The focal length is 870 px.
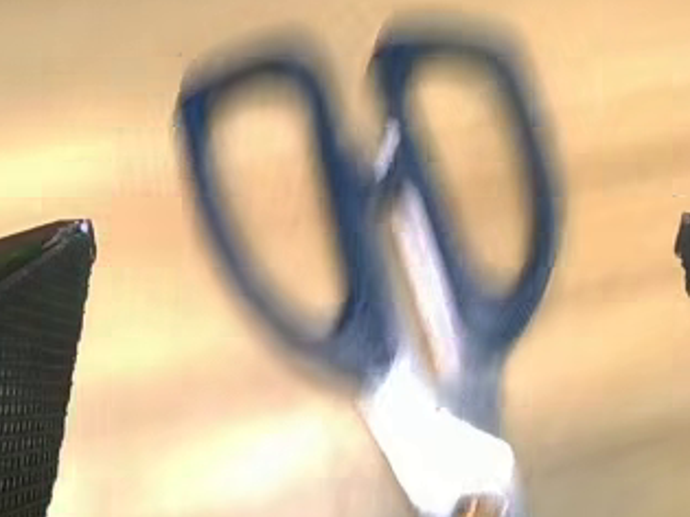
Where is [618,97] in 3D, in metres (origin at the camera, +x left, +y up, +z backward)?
(-0.067, 0.040, -0.210)

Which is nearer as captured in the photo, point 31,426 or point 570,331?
point 31,426

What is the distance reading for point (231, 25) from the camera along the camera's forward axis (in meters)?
0.205

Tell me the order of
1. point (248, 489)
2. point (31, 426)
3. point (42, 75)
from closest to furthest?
1. point (31, 426)
2. point (248, 489)
3. point (42, 75)

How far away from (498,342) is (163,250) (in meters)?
0.073

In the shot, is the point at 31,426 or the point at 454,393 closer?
the point at 31,426

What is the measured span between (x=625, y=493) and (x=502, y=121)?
8.5 centimetres

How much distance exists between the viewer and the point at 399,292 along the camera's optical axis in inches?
7.25

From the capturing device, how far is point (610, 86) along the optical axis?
210 millimetres

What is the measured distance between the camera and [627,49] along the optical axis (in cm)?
21.5

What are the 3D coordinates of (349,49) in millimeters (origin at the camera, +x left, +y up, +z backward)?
(-1, 51, -206)

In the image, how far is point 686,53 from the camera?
0.217 metres

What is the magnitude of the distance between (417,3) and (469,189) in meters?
0.052

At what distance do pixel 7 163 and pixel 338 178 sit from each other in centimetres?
7.3

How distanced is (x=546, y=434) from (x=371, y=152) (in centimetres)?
7.1

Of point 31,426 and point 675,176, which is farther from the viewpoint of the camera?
point 675,176

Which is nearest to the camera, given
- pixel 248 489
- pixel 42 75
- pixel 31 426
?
pixel 31 426

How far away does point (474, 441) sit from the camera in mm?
175

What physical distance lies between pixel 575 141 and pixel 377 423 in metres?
0.082

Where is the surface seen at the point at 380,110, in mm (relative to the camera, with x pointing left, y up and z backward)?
(-8, 35, -201)

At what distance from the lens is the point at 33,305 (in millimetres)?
86

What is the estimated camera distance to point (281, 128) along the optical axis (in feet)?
0.646

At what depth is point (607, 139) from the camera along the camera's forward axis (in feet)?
0.673
